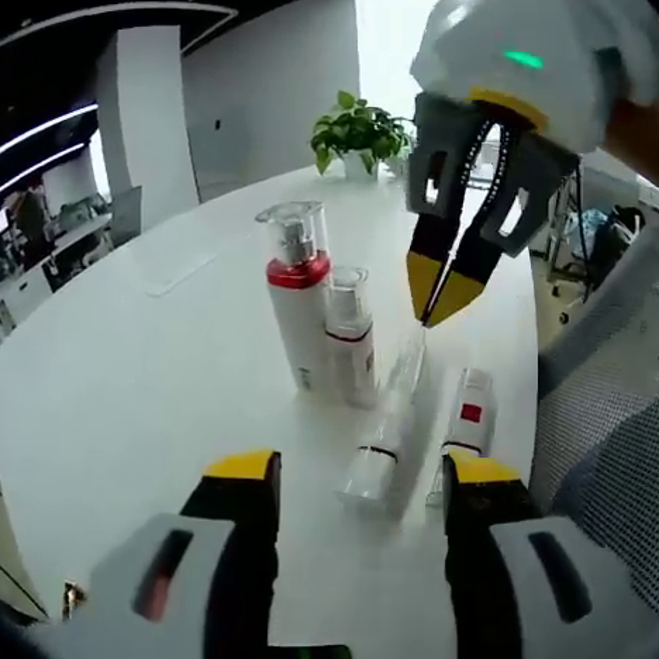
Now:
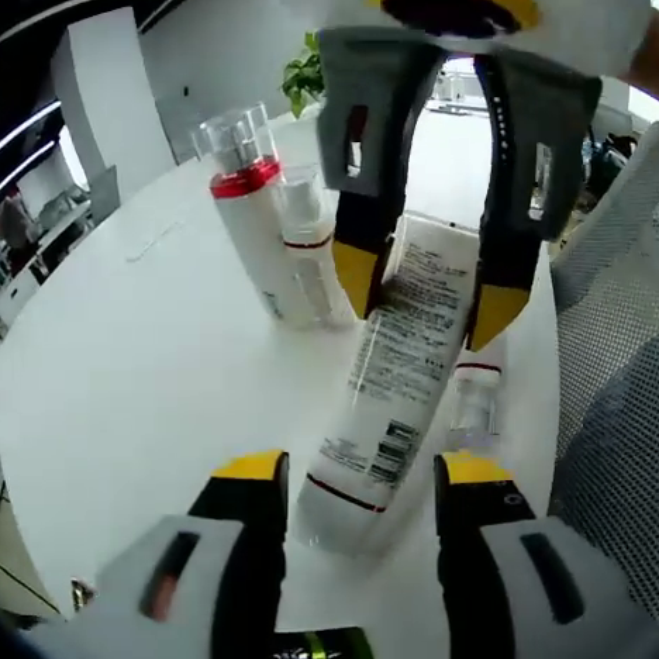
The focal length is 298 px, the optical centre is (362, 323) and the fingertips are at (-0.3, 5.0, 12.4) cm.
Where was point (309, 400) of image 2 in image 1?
[328, 462]
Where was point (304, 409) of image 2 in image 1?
[323, 469]
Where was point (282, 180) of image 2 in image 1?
[331, 283]
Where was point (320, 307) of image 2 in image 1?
[347, 387]
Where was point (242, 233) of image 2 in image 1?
[290, 316]
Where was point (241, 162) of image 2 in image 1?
[299, 258]
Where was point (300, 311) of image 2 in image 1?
[329, 388]
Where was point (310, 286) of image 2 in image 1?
[342, 369]
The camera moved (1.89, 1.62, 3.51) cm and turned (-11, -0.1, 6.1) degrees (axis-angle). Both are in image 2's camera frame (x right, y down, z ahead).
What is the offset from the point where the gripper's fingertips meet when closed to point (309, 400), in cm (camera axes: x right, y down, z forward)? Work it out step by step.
Same point in image 1: (328, 462)
Lens distortion: small
Without the rotation = (328, 462) rotated by (11, 0.1, -6.1) degrees = (342, 400)
Shift in x = 342 - 309 = 33 px
Pixels from centre = 342 - 362 = -20 px
Depth = (focal length * move right - pixels from centre * move ahead) / shift = (298 * 1.89 - (-20) * 3.51) / 33 = (563.22 - (-70.2)) / 33 = 633.42 / 33 = 19.2 cm
Right of the camera ~ -3.6 cm
Down from the camera ~ 5.1 cm
From the fingertips = (right, down, depth) - fingertips = (-3.6, 5.1, 19.2) - (-0.3, 5.0, 12.4) = (-3.3, 0.1, 6.8) cm
Is that point where the fingertips would close? no
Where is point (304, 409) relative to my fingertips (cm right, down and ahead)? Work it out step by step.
Same point in image 1: (323, 469)
Lens distortion: noticeable, but triangulation still works here
Without the rotation = (323, 469) rotated by (11, 0.1, -6.1) degrees = (338, 406)
Shift in x = 338 - 304 = 34 px
Pixels from centre = 338 - 362 = -24 px
Depth = (focal length * move right - pixels from centre * move ahead) / shift = (298 * 1.89 - (-24) * 3.51) / 34 = (563.22 - (-84.24)) / 34 = 647.46 / 34 = 19.0 cm
Right of the camera ~ -3.9 cm
Down from the camera ~ 5.7 cm
From the fingertips = (right, down, depth) - fingertips = (-3.9, 5.7, 19.0) - (-0.3, 5.0, 12.4) = (-3.6, 0.7, 6.6) cm
Is that point where the fingertips would close? no
